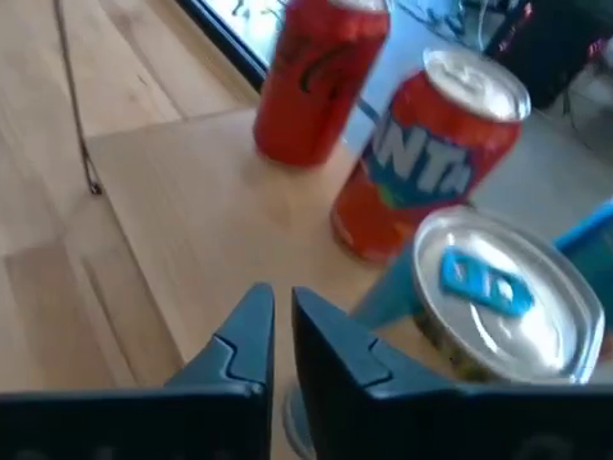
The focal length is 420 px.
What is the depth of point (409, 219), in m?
0.232
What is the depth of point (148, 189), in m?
0.277
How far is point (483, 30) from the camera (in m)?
2.800
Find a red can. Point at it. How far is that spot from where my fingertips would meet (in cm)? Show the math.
Where the fingertips would meet: pixel (293, 301), depth: about 10.9 cm
Red can: pixel (335, 33), depth: about 23.0 cm
Forward = object depth - fingertip depth = 23.0 - 10.9 = 12.1 cm
Right of the fingertips: about 3.5 cm
Down from the fingertips: about -12.8 cm
Distance = sqrt(forward^2 + right^2 + down^2) = sqrt(12.1^2 + 3.5^2 + (-12.8)^2) = 18.0 cm
